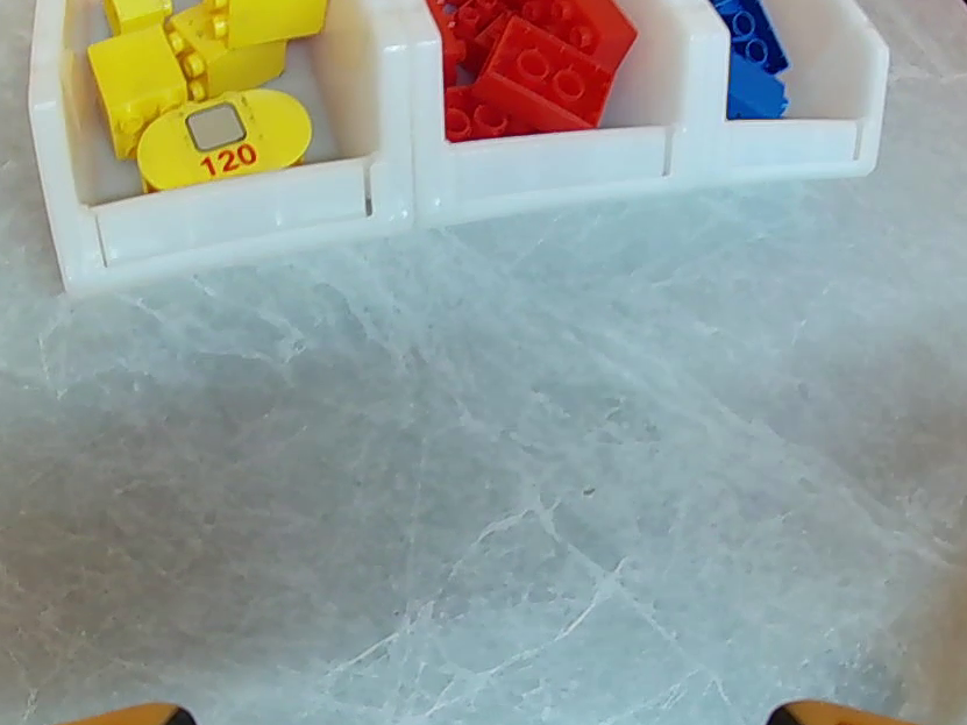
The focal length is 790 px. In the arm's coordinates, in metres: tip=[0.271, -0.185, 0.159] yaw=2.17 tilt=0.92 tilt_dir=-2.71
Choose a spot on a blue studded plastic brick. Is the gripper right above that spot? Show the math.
Blue studded plastic brick: at (741, 11)
Where the gripper would land: (320, 696)
Gap right in the picture ≈ 0.190 m
Gap up in the picture ≈ 0.311 m
Picture right, in the arm's axes = (cos(yaw), sin(yaw)) = (cos(2.17), sin(2.17)) = (-0.564, 0.826)
Picture up, in the arm's axes = (-sin(yaw), cos(yaw)) = (-0.826, -0.564)
Move = gap right × picture right + gap up × picture up = 0.190 × (-0.564, 0.826) + 0.311 × (-0.826, -0.564) = (-0.364, -0.018) m
Target = tip + move = (0.271, -0.185) + (-0.364, -0.018) = (-0.093, -0.203) m
Length of the move = √((-0.364)² + (-0.018)²) = 0.364 m
Lined up (within 0.02 m)? 0.364 ≥ 0.02, so no
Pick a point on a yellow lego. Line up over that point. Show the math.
Yellow lego: at (136, 2)
Where the gripper would land: (320, 696)
Gap right in the picture ≈ -0.097 m
Gap up in the picture ≈ 0.250 m
Picture right, in the arm's axes = (cos(yaw), sin(yaw)) = (cos(2.17), sin(2.17)) = (-0.564, 0.826)
Picture up, in the arm's axes = (-sin(yaw), cos(yaw)) = (-0.826, -0.564)
Move = gap right × picture right + gap up × picture up = -0.097 × (-0.564, 0.826) + 0.250 × (-0.826, -0.564) = (-0.152, -0.221) m
Target = tip + move = (0.271, -0.185) + (-0.152, -0.221) = (0.119, -0.406) m
Length of the move = √((-0.152)² + (-0.221)²) = 0.268 m
Lined up before the move (within 0.02 m)? 0.268 ≥ 0.02, so no
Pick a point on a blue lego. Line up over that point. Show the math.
Blue lego: at (758, 98)
Where the gripper would land: (320, 696)
Gap right in the picture ≈ 0.181 m
Gap up in the picture ≈ 0.246 m
Picture right, in the arm's axes = (cos(yaw), sin(yaw)) = (cos(2.17), sin(2.17)) = (-0.564, 0.826)
Picture up, in the arm's axes = (-sin(yaw), cos(yaw)) = (-0.826, -0.564)
Move = gap right × picture right + gap up × picture up = 0.181 × (-0.564, 0.826) + 0.246 × (-0.826, -0.564) = (-0.305, 0.011) m
Target = tip + move = (0.271, -0.185) + (-0.305, 0.011) = (-0.034, -0.174) m
Length of the move = √((-0.305)² + 0.011²) = 0.305 m
Lined up before the move (within 0.02 m)? 0.305 ≥ 0.02, so no
